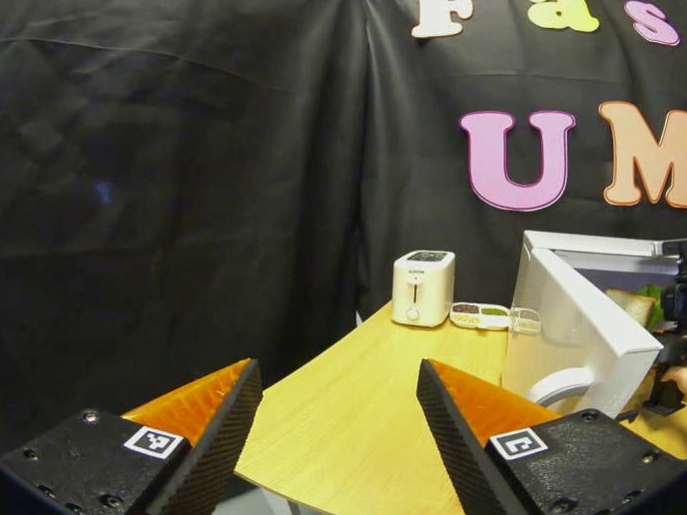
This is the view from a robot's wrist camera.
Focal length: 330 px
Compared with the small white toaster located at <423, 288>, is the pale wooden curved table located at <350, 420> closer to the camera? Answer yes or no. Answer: Yes
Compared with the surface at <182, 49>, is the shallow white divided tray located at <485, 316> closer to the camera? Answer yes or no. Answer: No
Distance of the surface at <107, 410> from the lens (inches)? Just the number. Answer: 14.8
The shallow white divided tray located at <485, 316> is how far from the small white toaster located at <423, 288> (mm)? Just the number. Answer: 185
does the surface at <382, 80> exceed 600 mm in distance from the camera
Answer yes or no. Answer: Yes
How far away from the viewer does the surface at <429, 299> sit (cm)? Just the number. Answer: 65.7
